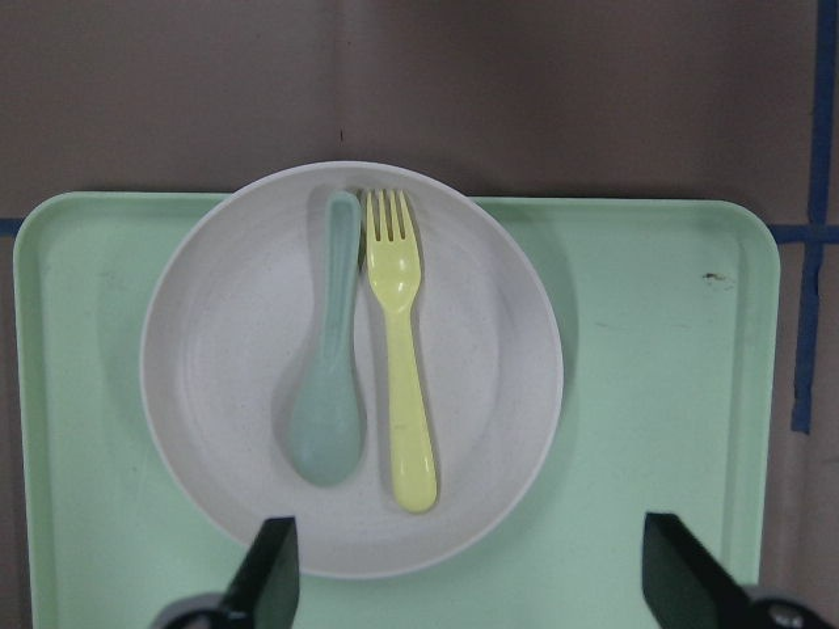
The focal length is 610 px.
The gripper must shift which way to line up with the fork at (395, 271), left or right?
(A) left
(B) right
(A) left
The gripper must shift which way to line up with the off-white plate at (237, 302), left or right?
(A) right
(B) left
(B) left
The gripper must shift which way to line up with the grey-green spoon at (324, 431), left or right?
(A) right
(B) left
(B) left
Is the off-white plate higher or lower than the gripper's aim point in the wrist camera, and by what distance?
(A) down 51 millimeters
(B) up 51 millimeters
(B) up 51 millimeters
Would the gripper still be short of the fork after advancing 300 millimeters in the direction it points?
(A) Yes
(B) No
(B) No
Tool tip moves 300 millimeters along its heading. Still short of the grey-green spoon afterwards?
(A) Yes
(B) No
(B) No
